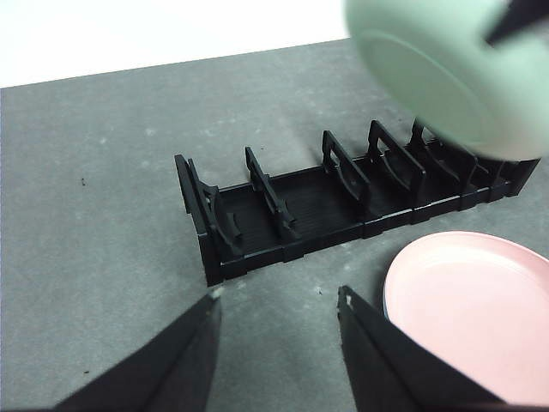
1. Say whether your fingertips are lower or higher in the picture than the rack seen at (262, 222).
lower
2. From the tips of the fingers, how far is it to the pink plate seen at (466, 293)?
about 0.329 meters
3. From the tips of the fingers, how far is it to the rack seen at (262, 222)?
about 0.320 meters
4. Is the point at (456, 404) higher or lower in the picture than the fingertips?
lower
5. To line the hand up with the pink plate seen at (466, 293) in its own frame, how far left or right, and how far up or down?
right: 0.184 meters and down: 0.147 meters
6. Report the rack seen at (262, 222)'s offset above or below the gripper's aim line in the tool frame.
down: 0.101 meters
